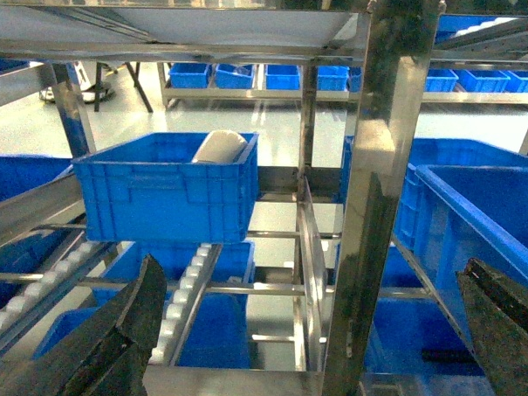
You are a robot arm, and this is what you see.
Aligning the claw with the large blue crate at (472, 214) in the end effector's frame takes 8.6 inches right and 6.4 inches down.
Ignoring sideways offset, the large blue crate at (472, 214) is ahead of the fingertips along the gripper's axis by 10.9 inches.
